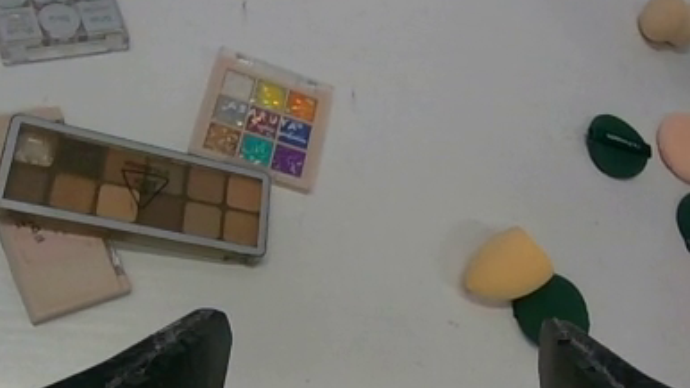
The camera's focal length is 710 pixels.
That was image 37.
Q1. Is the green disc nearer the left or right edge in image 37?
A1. Right

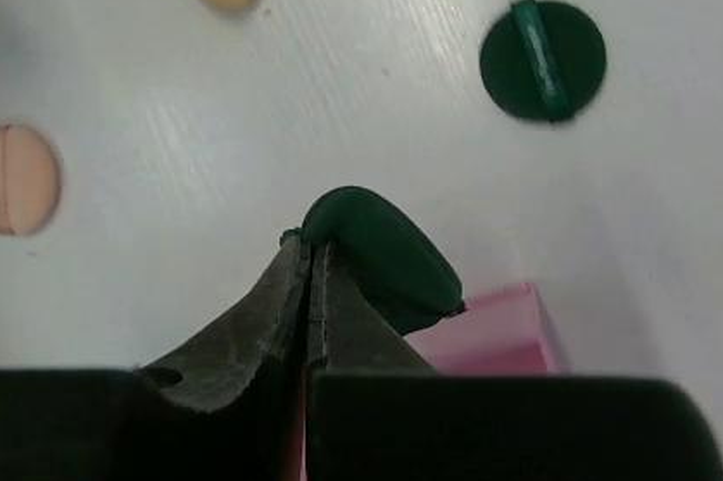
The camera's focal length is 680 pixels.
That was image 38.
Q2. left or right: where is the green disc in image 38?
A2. Right

